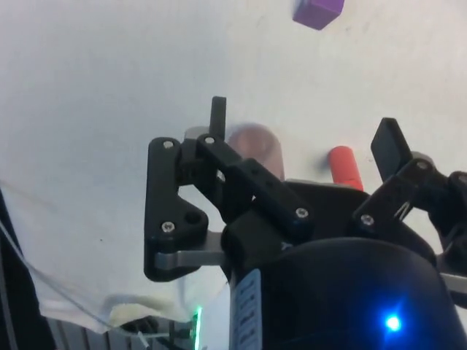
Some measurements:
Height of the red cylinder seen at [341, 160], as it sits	6.4 centimetres
